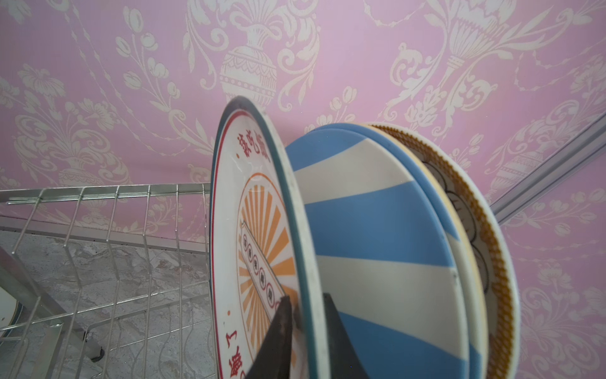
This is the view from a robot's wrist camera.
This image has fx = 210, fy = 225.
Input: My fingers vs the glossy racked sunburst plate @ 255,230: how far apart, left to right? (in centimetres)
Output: 3.5 cm left
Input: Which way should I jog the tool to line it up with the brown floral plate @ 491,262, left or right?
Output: Right
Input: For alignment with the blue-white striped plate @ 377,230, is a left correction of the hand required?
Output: No
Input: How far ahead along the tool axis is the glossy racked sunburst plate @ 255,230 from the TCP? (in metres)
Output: 0.061 m
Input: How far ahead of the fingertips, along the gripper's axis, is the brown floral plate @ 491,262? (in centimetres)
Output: 0.8 cm
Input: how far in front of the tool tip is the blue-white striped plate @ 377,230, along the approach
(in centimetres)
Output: 2.8 cm
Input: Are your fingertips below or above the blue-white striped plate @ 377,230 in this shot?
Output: Below
